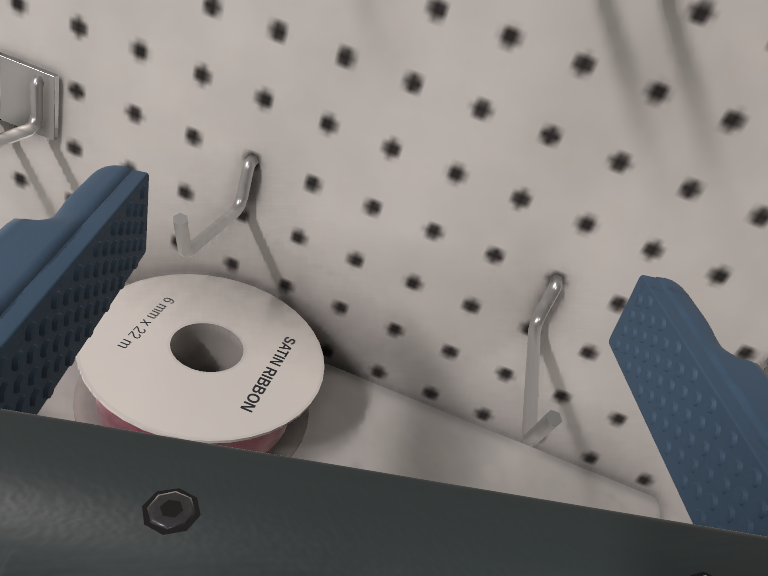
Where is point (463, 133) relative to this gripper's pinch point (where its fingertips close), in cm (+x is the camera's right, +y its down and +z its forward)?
(2.6, -4.9, 8.4)

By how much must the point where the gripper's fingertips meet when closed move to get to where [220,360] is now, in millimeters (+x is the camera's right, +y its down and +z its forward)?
(-69, 35, 119)

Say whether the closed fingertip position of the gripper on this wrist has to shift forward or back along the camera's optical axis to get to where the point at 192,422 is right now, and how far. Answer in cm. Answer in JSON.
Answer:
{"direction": "forward", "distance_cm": 6.8}

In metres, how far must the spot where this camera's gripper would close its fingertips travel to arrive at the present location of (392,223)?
0.111

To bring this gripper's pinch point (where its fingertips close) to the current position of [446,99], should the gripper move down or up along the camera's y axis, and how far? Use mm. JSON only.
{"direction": "up", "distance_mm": 60}

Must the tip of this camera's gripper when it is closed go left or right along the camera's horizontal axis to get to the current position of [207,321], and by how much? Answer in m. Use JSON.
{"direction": "left", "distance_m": 0.072}

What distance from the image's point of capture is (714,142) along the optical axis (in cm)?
21.8

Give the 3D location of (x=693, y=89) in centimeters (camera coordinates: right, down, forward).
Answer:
(9.8, -6.3, 21.2)

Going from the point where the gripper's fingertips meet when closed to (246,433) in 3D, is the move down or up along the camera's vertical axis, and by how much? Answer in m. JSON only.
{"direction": "down", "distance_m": 0.054}

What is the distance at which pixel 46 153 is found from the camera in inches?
11.19

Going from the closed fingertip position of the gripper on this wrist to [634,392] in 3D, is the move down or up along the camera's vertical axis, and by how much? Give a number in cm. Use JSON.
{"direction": "down", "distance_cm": 2.8}

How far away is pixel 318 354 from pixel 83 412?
0.088 metres

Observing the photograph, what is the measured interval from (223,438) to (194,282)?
0.083 meters

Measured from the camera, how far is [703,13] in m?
0.201

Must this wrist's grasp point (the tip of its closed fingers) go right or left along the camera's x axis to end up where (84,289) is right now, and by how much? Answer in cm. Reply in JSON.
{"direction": "left", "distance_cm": 5.4}

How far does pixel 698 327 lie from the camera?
0.445ft

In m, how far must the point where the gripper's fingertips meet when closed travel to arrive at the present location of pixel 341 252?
0.123

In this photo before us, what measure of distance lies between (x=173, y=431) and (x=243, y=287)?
0.085 meters

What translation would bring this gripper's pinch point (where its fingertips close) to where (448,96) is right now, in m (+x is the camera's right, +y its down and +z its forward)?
(0.020, -0.061, 0.079)

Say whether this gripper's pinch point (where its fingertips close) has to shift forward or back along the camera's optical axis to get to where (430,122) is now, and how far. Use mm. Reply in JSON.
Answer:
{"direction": "forward", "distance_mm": 85}
